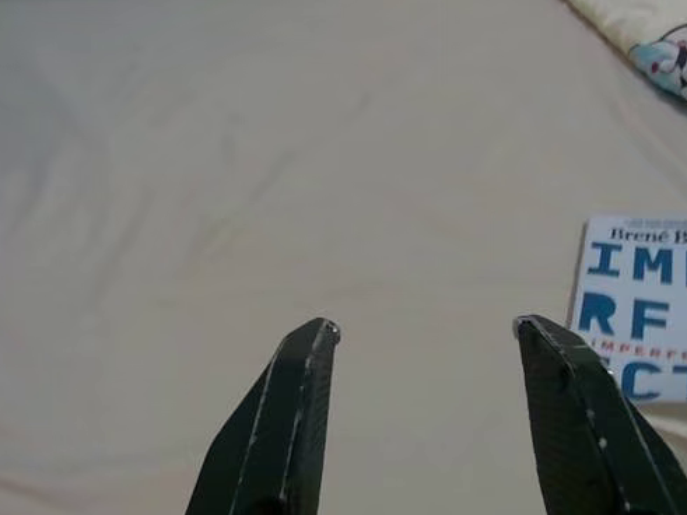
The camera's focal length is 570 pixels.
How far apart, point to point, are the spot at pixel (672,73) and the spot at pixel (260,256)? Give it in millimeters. 499 millimetres.
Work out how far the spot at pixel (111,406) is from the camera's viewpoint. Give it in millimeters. 415 millimetres.
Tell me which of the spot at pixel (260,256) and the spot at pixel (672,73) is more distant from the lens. The spot at pixel (672,73).
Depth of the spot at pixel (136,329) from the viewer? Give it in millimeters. 455 millimetres.
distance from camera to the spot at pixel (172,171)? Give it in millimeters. 578 millimetres.
